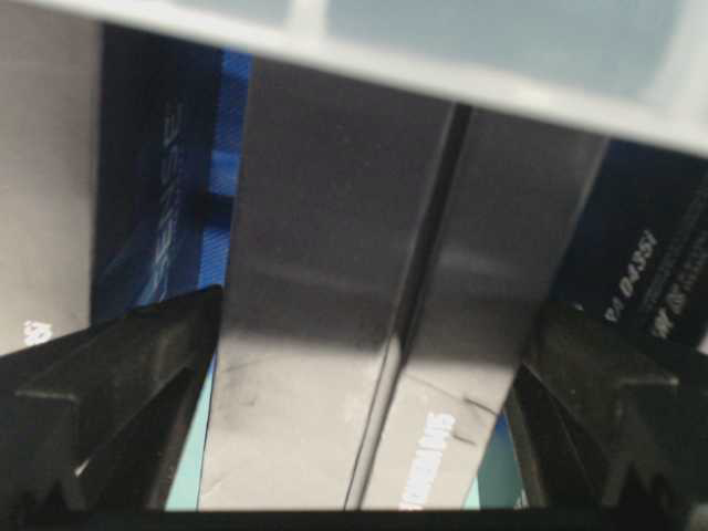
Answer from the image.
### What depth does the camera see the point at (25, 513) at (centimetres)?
About 8.4 cm

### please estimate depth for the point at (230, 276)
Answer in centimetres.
About 12.3 cm

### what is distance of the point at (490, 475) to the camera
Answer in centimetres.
About 21.7 cm

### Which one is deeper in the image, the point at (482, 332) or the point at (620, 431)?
The point at (482, 332)

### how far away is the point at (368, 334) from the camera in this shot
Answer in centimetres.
About 12.7 cm

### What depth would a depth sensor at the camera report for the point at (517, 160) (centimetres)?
About 11.0 cm

